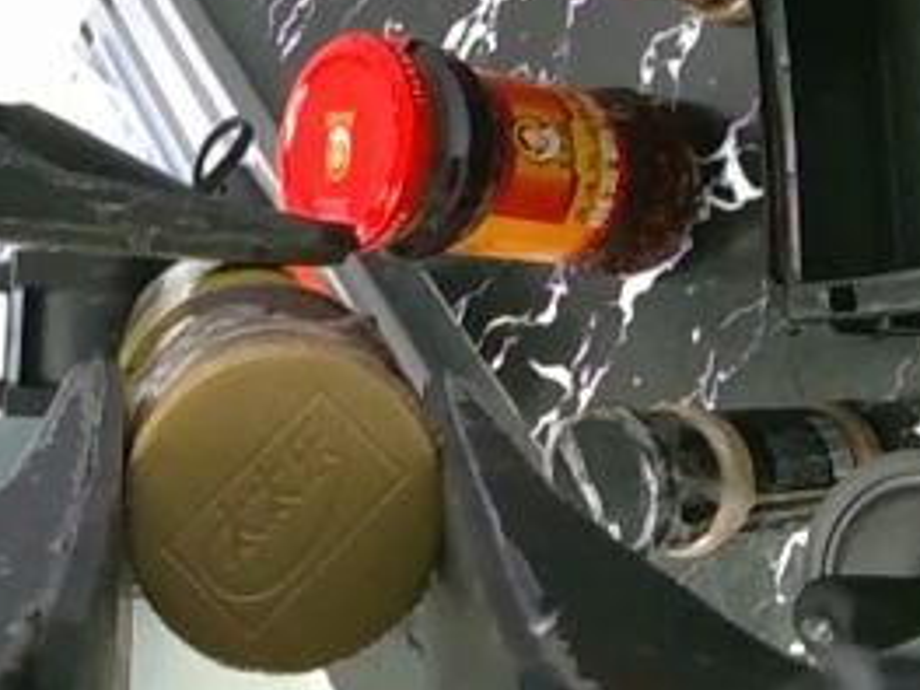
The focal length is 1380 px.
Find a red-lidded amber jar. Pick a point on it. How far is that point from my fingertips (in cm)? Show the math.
Where the fingertips would meet: at (298, 390), depth ~ 14.9 cm
Red-lidded amber jar: at (421, 152), depth ~ 38.8 cm
Ahead = object depth - fingertip depth = 38.8 - 14.9 = 23.9 cm
Right of the fingertips ~ 3.2 cm
Down from the fingertips ~ -3.6 cm
Total distance = sqrt(ahead**2 + right**2 + down**2) = sqrt(23.9**2 + 3.2**2 + (-3.6)**2) = 24.4 cm
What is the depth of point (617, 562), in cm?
8.8
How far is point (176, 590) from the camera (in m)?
0.118
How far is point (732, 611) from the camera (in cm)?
7.9
